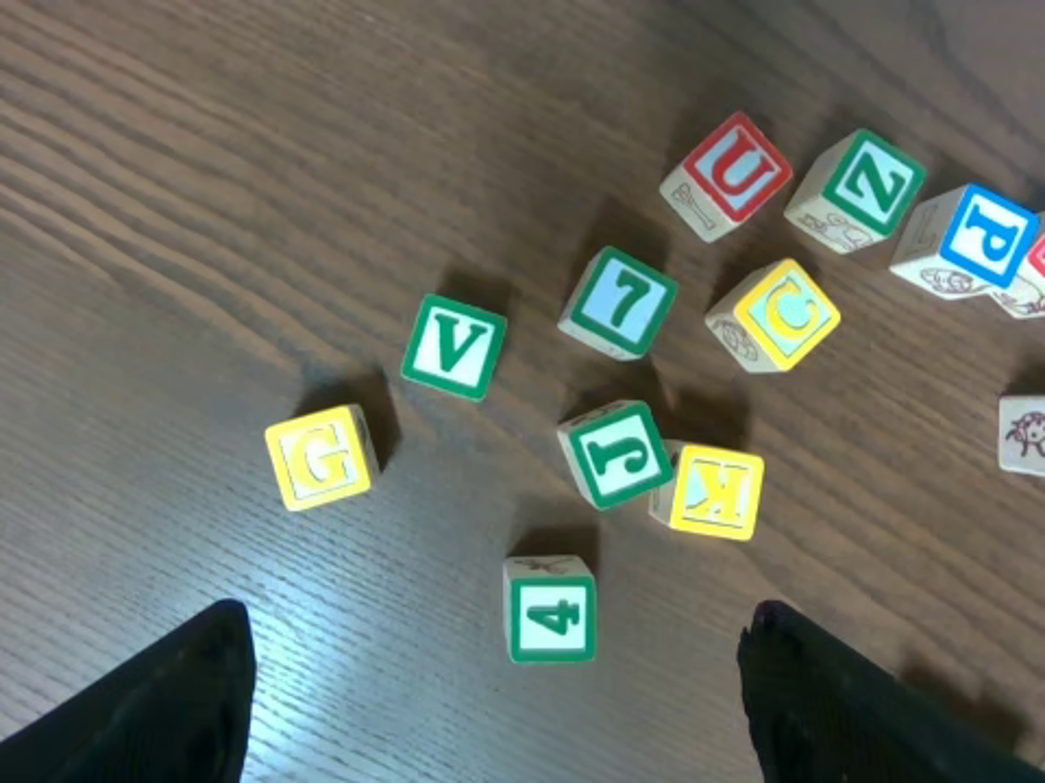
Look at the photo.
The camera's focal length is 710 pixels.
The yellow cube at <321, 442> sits 24.1 centimeters from the camera.
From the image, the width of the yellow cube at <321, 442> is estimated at 3.4 centimeters.
